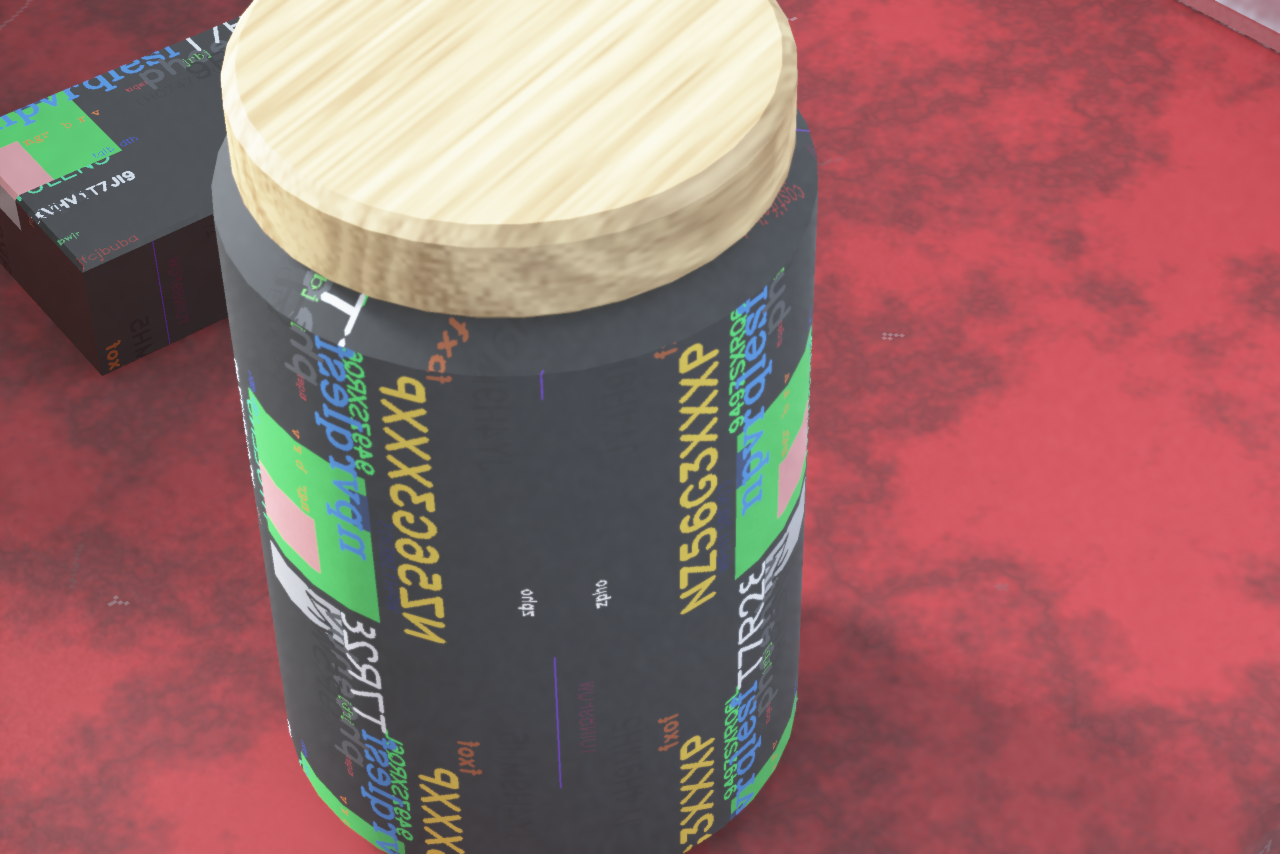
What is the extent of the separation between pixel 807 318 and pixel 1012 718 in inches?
3.89

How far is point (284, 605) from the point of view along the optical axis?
0.42 metres

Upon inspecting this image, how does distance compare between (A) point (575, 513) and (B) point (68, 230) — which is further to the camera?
(B) point (68, 230)

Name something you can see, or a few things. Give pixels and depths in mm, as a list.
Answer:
- jar (525, 406): 360 mm

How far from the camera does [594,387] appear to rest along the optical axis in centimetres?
36.0

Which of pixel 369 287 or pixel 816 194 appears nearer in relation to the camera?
pixel 369 287

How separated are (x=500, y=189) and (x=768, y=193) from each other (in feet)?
0.12

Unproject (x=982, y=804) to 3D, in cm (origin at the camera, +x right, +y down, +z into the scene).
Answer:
(5.3, 5.8, 44.6)

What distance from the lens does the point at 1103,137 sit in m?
0.56

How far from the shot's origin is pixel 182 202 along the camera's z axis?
51.3 cm

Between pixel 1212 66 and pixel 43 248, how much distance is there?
235 mm

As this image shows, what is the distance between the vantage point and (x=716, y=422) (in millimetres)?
375

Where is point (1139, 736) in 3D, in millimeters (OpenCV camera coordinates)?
(79, 49, 456)

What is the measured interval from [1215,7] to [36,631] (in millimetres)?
271

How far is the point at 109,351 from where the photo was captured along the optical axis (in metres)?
0.52

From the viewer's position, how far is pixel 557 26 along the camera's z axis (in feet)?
1.23

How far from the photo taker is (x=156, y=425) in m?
0.51

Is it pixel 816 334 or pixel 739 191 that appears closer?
pixel 739 191
